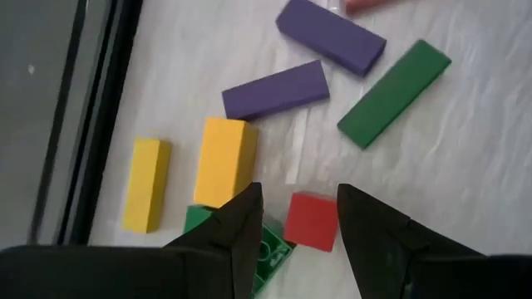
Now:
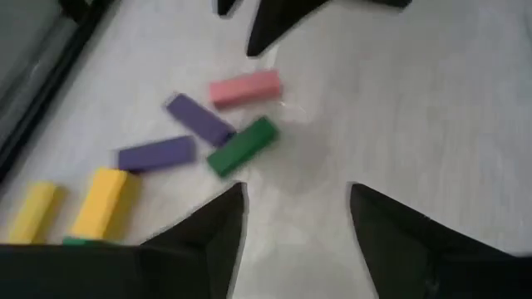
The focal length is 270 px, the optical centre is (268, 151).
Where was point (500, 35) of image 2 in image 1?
out of view
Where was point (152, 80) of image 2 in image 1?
out of view
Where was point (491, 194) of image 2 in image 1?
out of view
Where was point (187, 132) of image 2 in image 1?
[312, 55]
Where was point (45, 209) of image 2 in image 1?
[154, 171]
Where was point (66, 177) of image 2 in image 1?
[165, 129]
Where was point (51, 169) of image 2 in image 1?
[146, 120]
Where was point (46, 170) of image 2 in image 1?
[140, 122]
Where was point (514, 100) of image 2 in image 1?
out of view
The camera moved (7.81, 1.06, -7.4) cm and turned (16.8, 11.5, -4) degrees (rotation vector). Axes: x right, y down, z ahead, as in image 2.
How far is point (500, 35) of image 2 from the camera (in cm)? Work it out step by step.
In image 1: out of view, so can't triangulate
Depth: about 31.0 cm
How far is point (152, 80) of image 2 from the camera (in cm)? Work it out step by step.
In image 1: out of view, so can't triangulate
Depth: about 31.7 cm
